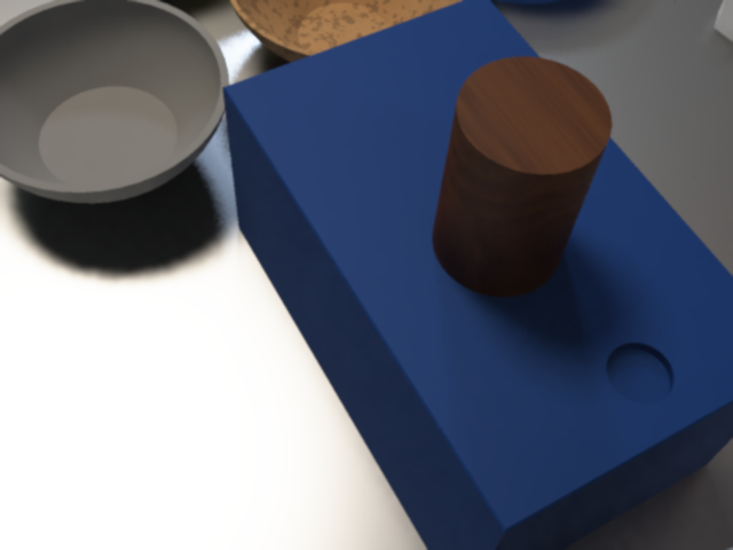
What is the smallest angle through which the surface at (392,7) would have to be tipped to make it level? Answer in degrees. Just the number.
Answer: 40
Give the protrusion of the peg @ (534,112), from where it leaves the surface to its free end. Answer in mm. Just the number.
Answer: 50
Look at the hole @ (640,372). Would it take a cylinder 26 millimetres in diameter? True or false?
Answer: False
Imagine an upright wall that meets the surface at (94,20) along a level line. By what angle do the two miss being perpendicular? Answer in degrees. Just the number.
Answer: 64
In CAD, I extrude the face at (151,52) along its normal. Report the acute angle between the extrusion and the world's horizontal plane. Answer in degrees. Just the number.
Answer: 39
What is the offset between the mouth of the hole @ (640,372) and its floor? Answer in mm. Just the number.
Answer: 3
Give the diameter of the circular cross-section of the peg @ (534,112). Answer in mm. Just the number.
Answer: 34
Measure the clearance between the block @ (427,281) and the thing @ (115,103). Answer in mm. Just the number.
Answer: 13
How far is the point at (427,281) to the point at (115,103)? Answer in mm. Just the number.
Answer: 167
